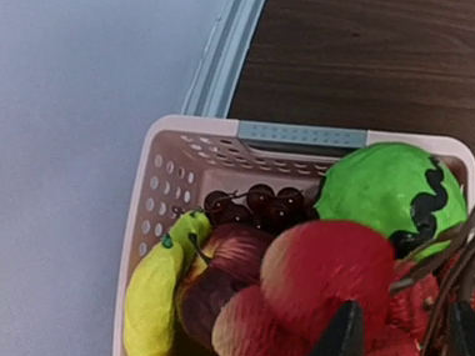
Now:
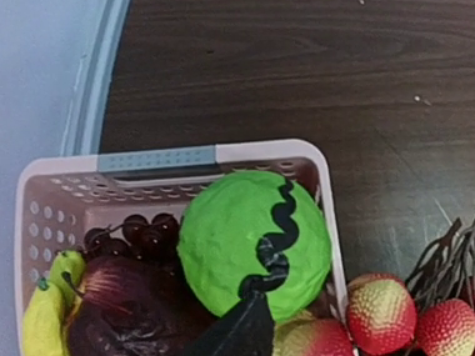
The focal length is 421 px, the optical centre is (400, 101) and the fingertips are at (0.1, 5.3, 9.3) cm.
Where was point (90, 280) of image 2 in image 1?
[222, 246]
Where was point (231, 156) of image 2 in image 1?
[382, 140]
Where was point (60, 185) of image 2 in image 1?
[189, 143]
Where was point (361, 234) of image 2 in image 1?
out of view
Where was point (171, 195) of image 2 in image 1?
[302, 171]
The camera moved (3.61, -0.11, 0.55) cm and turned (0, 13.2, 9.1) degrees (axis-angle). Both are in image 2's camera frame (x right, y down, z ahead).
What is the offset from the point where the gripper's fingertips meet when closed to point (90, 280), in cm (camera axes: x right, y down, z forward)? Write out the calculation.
In image 1: (222, 246)
Lens distortion: too large to triangulate
Depth by eye ≈ 15.0 cm
Right of the camera ≈ -14.7 cm
Down from the camera ≈ 8.5 cm
Offset = (right, down, depth) − fingertips = (-14.7, 8.5, 15.0) − (0.1, 5.3, 9.3) = (-14.8, 3.2, 5.7) cm
Would closing now pinch that exact spot? no
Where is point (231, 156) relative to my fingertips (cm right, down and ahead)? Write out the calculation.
In image 1: (382, 140)
Lens distortion: too large to triangulate
Depth by eye ≈ 22.8 cm
Right of the camera ≈ -9.7 cm
Down from the camera ≈ 3.2 cm
Offset = (right, down, depth) − fingertips = (-9.7, 3.2, 22.8) − (0.1, 5.3, 9.3) = (-9.8, -2.1, 13.5) cm
Would closing now pinch that exact spot? no
